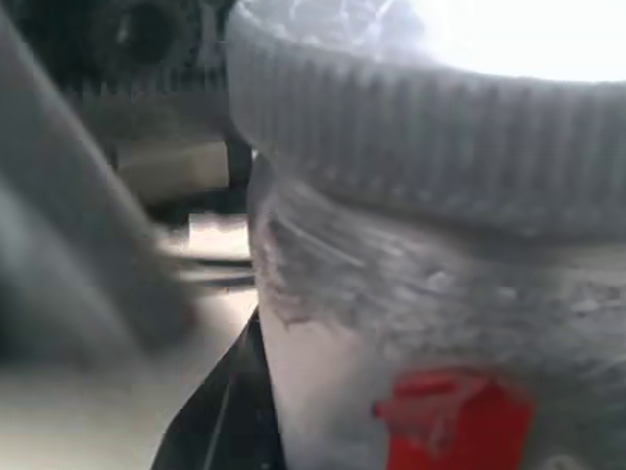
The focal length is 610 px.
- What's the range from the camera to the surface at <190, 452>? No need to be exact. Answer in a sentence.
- The surface at <190, 452> sits 62 mm from the camera.
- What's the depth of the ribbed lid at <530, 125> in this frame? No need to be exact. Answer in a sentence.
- The depth at the ribbed lid at <530, 125> is 47 mm.
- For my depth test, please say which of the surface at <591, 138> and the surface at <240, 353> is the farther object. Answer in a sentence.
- Between the surface at <591, 138> and the surface at <240, 353>, the one lying at greater depth is the surface at <240, 353>.
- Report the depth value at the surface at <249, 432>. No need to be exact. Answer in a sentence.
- From where the picture was taken, the surface at <249, 432> is about 63 mm away.
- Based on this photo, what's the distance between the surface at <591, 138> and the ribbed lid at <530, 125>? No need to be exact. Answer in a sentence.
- From the surface at <591, 138> to the ribbed lid at <530, 125> it is 5 mm.
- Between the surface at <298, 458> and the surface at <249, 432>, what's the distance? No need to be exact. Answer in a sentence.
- Going straight from the surface at <298, 458> to the surface at <249, 432> covers 6 mm.
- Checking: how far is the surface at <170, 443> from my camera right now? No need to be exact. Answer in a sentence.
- Seen from the camera, the surface at <170, 443> lies at a depth of 63 mm.
